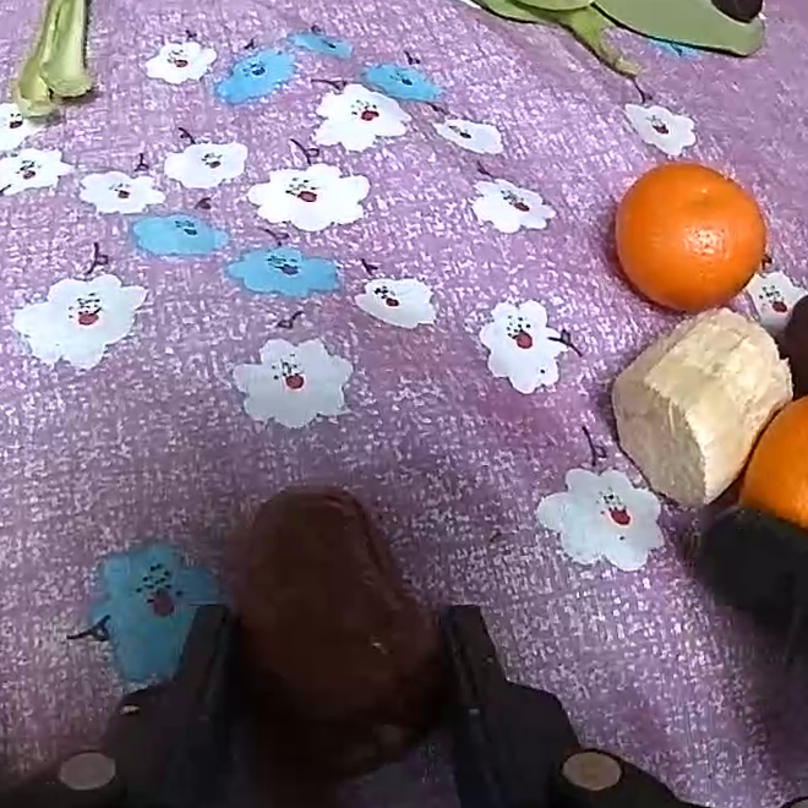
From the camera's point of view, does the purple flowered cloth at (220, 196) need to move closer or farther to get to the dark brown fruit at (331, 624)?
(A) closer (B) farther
(A)
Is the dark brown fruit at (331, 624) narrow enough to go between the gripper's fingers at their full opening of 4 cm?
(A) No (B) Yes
(B)
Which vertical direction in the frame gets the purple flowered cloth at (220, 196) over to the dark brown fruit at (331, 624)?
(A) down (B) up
(A)
